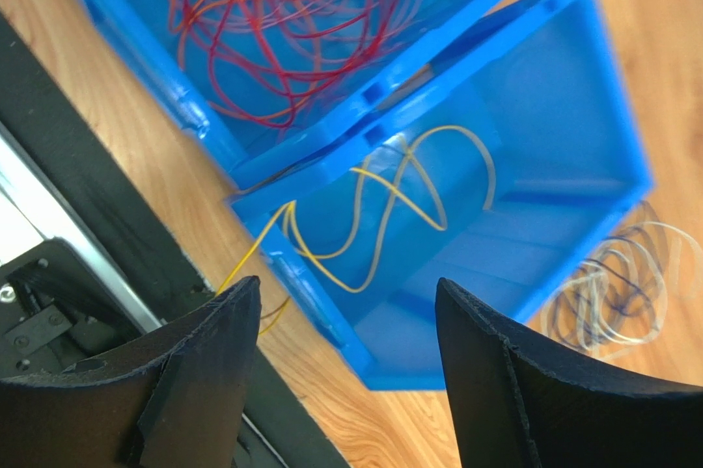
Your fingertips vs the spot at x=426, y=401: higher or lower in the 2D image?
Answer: Higher
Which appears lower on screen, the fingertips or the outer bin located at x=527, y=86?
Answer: The fingertips
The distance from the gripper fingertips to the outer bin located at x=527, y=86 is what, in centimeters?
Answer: Roughly 24.5 centimeters
